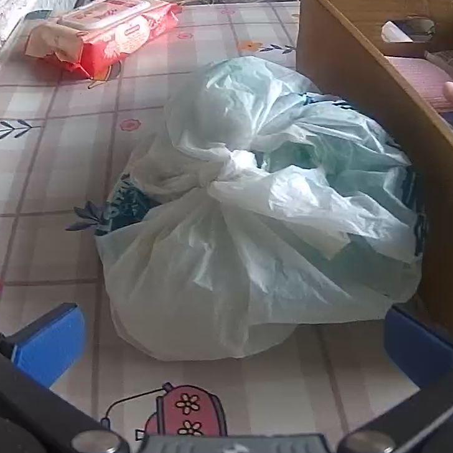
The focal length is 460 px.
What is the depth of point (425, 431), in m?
0.062
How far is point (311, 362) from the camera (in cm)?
27.8
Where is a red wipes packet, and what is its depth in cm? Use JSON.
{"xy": [96, 34], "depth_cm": 50.7}
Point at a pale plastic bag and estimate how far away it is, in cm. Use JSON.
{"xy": [269, 211], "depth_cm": 24.2}
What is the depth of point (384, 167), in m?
0.266
